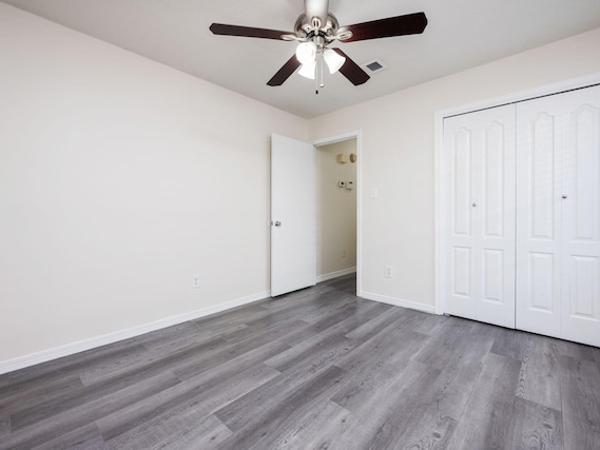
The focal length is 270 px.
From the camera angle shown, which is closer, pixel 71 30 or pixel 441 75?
pixel 71 30

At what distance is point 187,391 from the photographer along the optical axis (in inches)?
64.4

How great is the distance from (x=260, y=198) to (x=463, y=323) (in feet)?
8.42

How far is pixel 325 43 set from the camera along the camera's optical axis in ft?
5.83

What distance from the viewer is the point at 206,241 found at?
288 centimetres

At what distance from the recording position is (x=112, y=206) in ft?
7.45

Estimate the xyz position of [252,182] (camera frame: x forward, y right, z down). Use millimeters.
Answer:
(3299, -575, -513)

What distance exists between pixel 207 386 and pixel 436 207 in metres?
2.54

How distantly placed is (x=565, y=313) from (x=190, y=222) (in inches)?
134

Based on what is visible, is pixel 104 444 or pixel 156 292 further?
pixel 156 292

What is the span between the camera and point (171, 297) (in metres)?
2.62

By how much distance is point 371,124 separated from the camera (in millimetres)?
3253

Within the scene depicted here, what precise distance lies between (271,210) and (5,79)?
237 centimetres

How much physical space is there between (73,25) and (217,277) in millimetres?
2393

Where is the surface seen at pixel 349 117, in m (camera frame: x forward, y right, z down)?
(3.48, 0.65, -1.39)

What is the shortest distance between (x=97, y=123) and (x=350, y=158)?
362 cm

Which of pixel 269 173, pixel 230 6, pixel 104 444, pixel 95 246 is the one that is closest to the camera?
pixel 104 444

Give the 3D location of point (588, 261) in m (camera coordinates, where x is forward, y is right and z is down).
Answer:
(2.06, 2.26, 0.29)

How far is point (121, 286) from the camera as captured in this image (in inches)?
91.7

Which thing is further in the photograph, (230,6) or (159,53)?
(159,53)

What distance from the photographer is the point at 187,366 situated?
1.91m

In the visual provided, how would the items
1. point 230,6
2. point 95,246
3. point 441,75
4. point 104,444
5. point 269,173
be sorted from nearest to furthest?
point 104,444
point 230,6
point 95,246
point 441,75
point 269,173

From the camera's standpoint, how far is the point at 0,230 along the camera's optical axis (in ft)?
6.05
